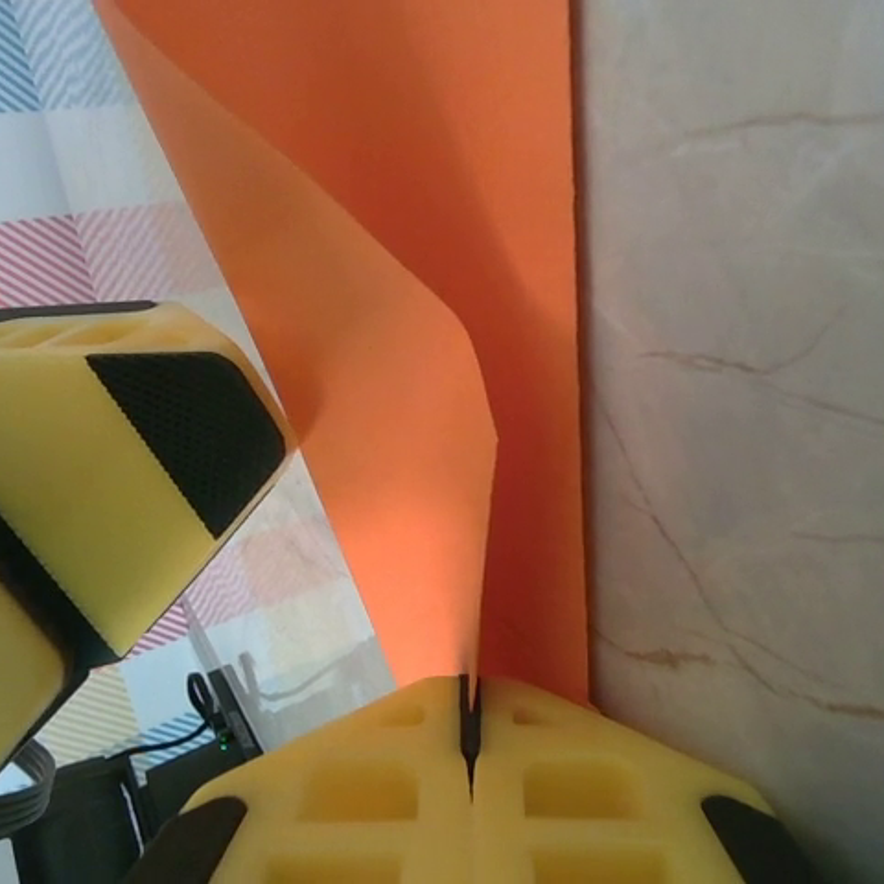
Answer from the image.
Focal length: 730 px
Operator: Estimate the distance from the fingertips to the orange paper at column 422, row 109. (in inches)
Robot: 3 in
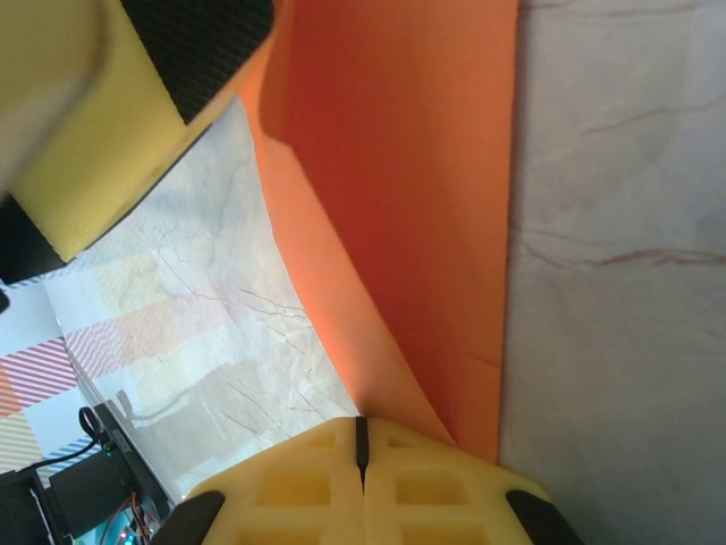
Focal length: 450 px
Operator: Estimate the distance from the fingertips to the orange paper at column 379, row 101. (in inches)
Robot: 3 in
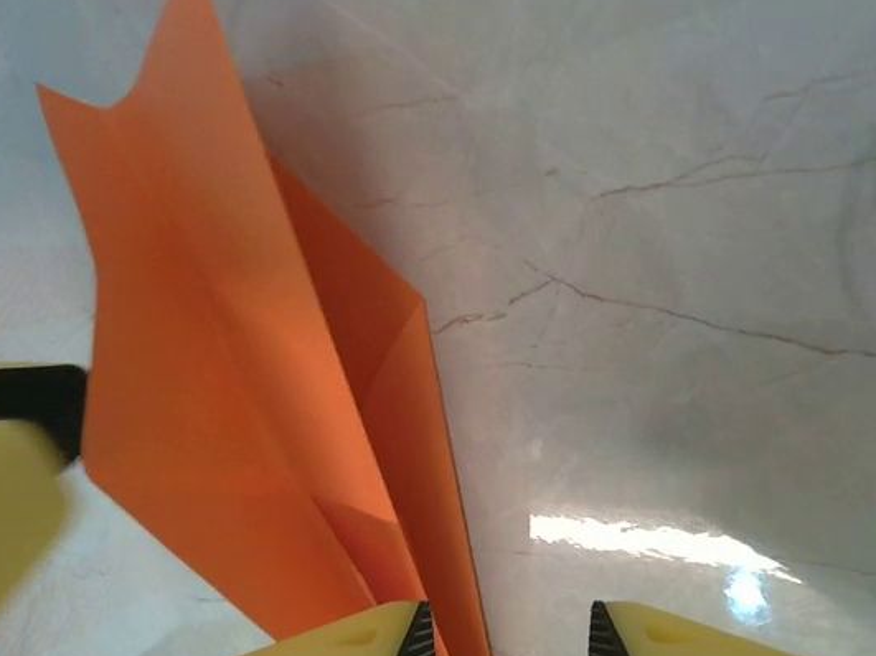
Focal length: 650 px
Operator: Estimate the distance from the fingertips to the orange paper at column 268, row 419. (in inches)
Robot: 3 in
